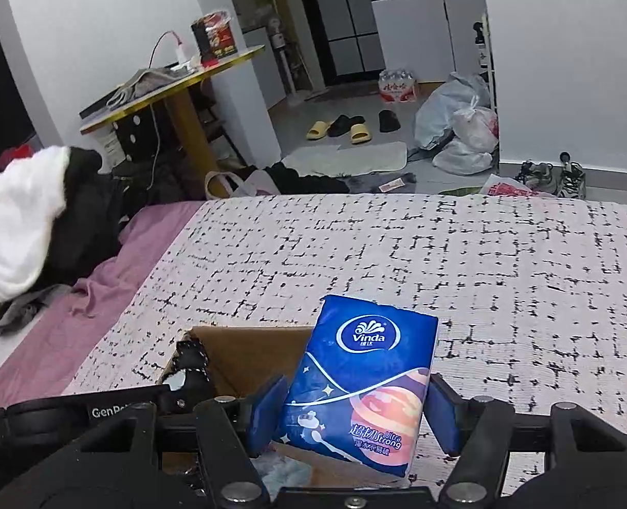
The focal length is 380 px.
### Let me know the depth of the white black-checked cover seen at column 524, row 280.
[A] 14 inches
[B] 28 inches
A

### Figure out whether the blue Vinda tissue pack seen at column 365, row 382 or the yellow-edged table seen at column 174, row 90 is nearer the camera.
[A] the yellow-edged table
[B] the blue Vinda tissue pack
B

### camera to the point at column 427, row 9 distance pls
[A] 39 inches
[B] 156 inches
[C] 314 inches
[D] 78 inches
D

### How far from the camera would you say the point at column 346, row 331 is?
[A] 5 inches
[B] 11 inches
A

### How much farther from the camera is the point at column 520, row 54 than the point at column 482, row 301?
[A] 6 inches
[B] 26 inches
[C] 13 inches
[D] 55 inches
B

